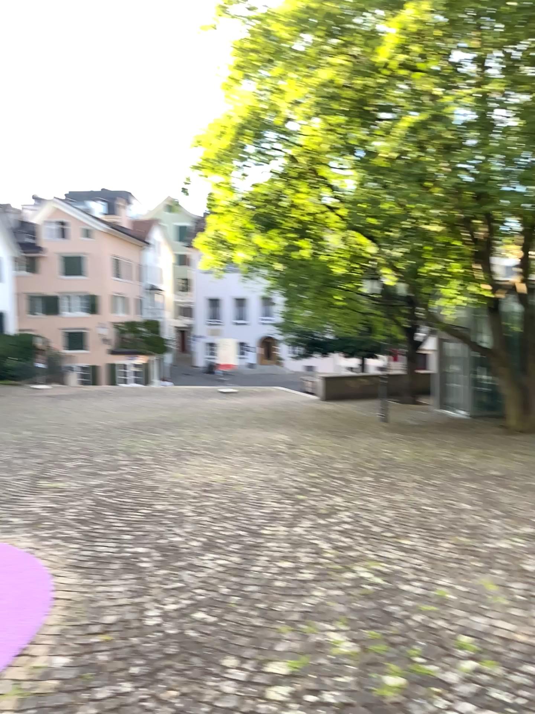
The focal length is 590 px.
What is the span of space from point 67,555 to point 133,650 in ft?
5.20

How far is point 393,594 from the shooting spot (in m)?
3.17

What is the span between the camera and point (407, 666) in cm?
244

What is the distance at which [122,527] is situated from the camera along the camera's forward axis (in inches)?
186

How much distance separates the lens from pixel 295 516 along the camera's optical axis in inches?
189

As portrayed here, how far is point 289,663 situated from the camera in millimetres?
2490

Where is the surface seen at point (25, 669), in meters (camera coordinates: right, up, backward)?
(-1.04, -1.37, -2.54)

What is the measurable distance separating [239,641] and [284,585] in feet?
2.21

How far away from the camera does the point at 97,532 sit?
4598mm

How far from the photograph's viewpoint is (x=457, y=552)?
381 centimetres

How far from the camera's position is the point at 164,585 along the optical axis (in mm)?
3424

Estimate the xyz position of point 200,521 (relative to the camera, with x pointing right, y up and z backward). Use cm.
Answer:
(-53, -138, -476)

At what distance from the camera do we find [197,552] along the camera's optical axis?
4000 mm

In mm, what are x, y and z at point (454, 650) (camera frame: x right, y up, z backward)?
(814, -1301, -2564)
